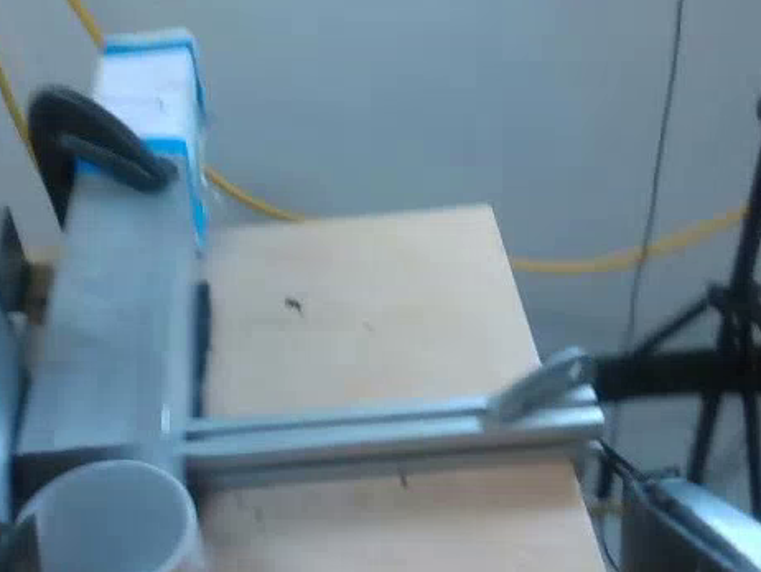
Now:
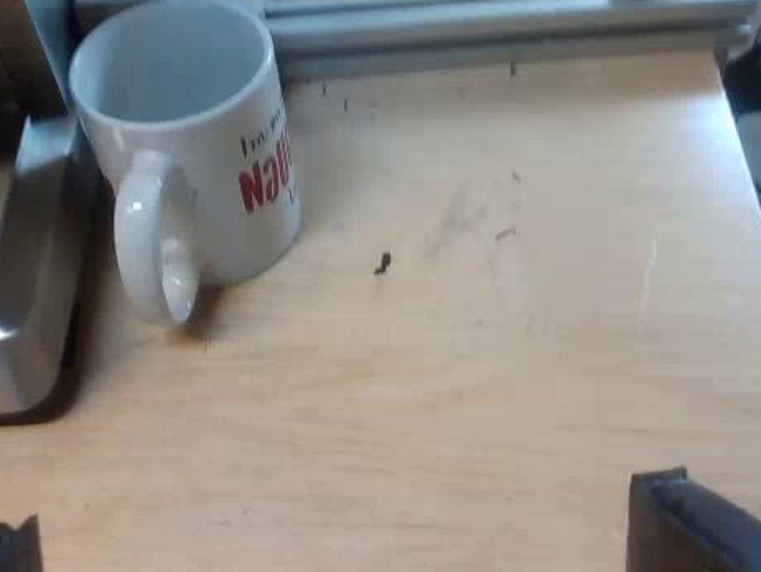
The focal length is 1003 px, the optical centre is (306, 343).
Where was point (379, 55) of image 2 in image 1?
[287, 469]
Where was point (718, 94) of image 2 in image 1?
[580, 509]
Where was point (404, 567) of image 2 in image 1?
out of view
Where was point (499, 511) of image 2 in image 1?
out of view
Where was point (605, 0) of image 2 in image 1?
[477, 423]
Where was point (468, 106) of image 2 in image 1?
[368, 517]
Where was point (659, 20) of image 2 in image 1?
[525, 441]
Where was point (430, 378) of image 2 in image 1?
out of view
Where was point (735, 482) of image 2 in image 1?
out of view
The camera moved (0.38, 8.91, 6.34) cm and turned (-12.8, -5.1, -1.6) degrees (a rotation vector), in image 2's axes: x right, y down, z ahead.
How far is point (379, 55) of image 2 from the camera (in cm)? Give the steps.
Same point in image 1: (287, 469)
Lens distortion: small
With the camera's turn undone = (287, 469) rotated by (12.8, 5.1, 1.6) degrees = (376, 245)
Parallax in y = 245 − 55 = 190 px
Pixels from centre = 245 − 343 = -98 px
Depth = (focal length × move down − pixels from centre × move ahead) / parallax = (1003 × 8.91 − (-98) × 6.34) / 190 = (8936.73 − (-621.32)) / 190 = 9558.05 / 190 = 50.3 cm
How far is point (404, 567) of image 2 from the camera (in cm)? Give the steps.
Same point in image 1: out of view, so can't triangulate
Depth by eye ≈ 35.1 cm
